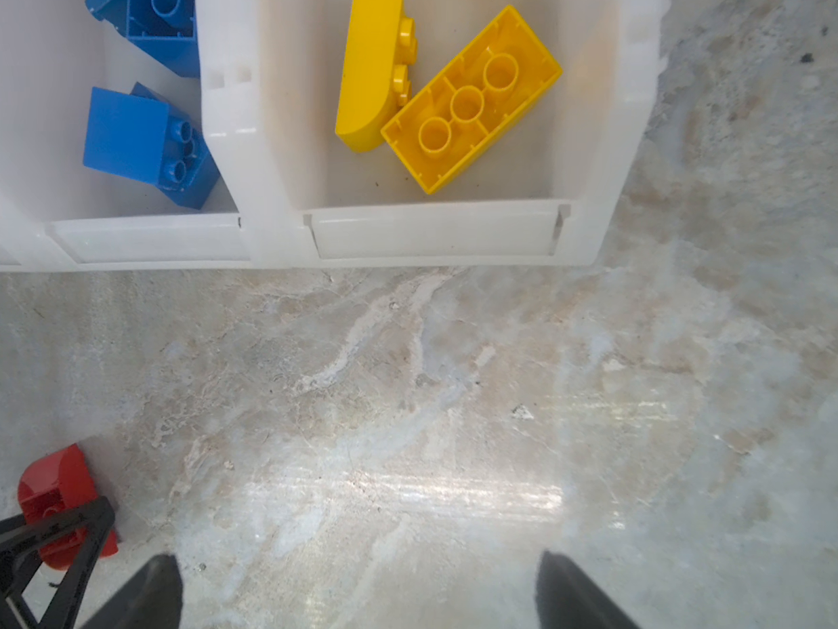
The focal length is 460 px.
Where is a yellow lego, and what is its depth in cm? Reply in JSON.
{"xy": [381, 30], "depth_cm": 17.4}
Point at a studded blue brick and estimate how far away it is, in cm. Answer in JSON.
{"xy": [146, 144], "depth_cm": 19.5}
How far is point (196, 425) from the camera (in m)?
0.250
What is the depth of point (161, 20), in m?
0.195
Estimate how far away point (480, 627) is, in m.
0.224
